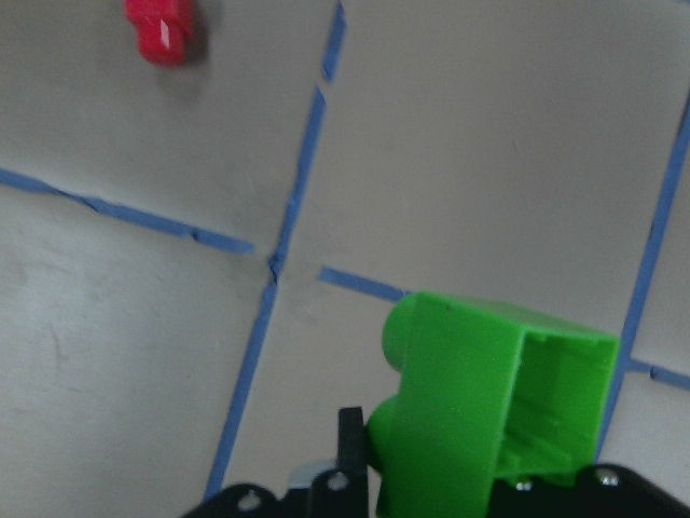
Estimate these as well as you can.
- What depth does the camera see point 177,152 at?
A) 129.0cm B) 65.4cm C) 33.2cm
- C)
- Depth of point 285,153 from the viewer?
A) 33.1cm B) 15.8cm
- A)
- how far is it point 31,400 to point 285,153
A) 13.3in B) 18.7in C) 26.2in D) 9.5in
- D)
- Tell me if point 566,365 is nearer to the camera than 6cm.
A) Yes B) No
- B)
